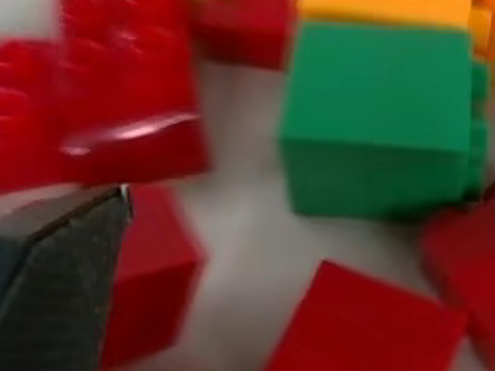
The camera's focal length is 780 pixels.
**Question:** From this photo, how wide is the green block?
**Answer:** about 0.039m

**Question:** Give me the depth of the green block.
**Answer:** about 0.143m

